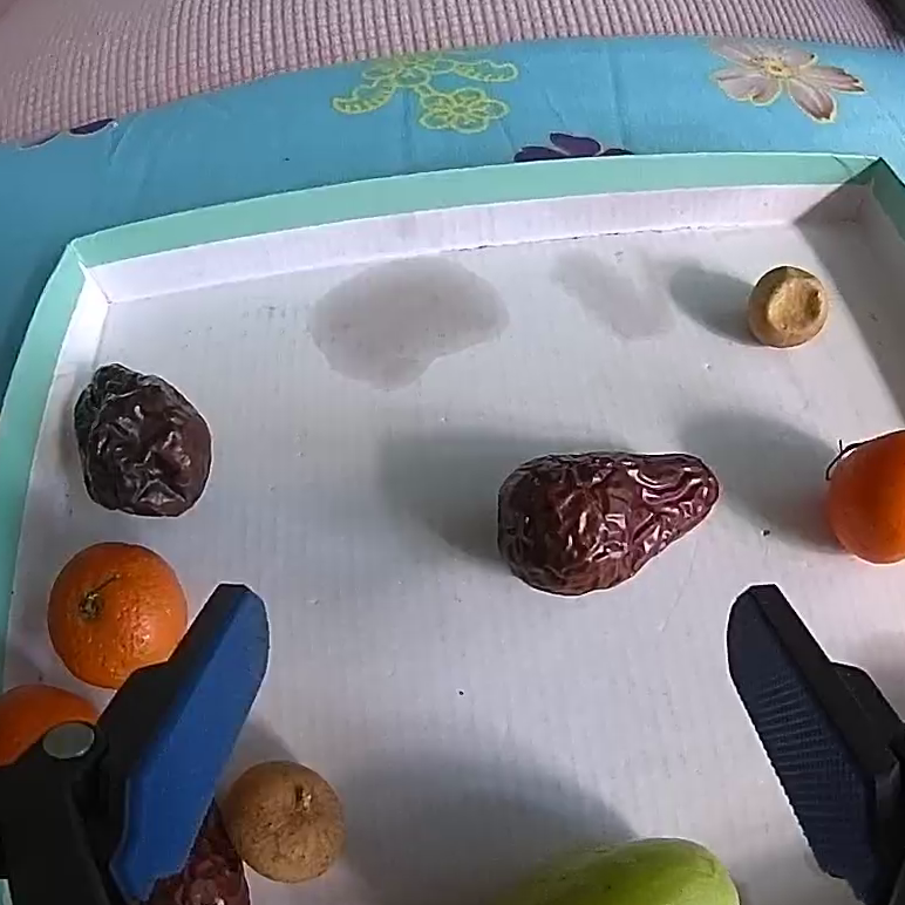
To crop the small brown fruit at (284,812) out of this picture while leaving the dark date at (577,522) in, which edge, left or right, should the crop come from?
left
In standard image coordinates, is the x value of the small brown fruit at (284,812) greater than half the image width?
no
